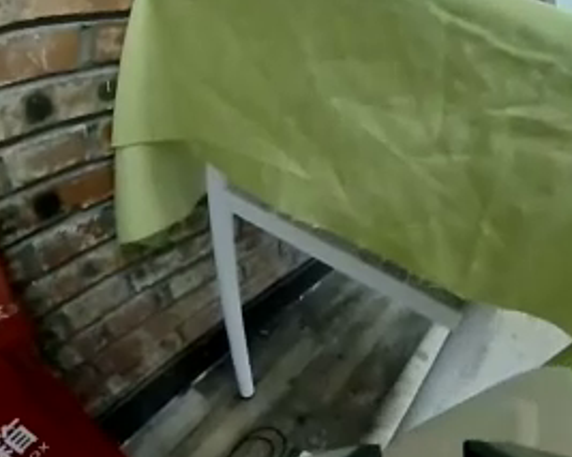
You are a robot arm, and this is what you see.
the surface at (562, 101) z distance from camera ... 13 cm
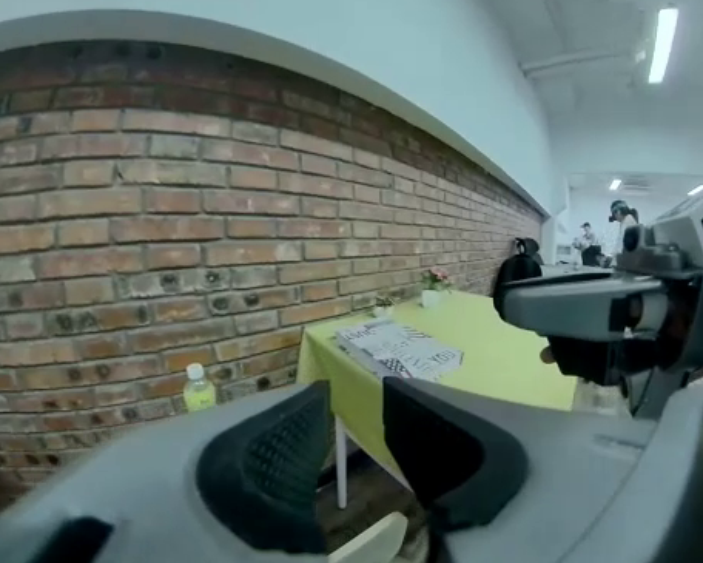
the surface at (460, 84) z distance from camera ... 75 cm
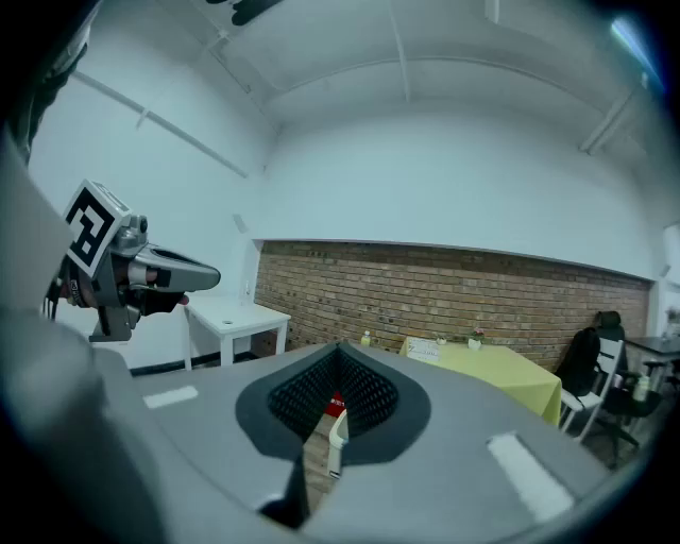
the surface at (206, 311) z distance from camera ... 90 cm
